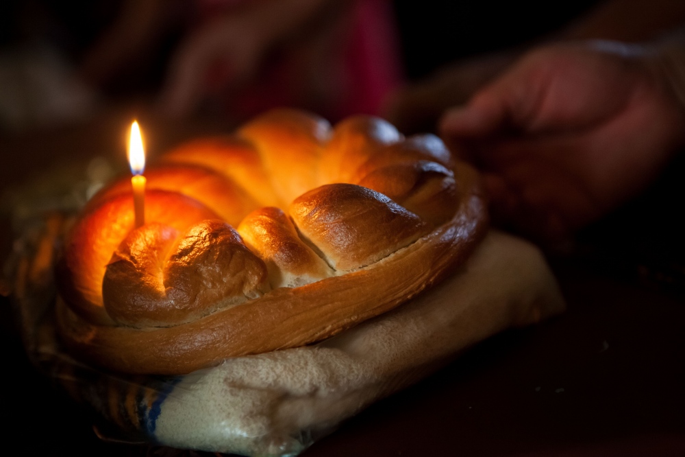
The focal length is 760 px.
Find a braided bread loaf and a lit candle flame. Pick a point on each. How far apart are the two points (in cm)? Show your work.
Braided bread loaf: at (262, 243), depth ≈ 43.1 cm
Lit candle flame: at (136, 150), depth ≈ 47.0 cm
Difference in the image plane ≈ 10.0 cm
Depth difference = 47.0 - 43.1 = 3.9 cm
Total distance = √(difference in the image plane² + depth difference²) = √(10.0² + 3.9²) = 10.7 cm
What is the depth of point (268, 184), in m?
0.529
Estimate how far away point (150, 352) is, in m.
0.430
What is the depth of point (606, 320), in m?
0.517
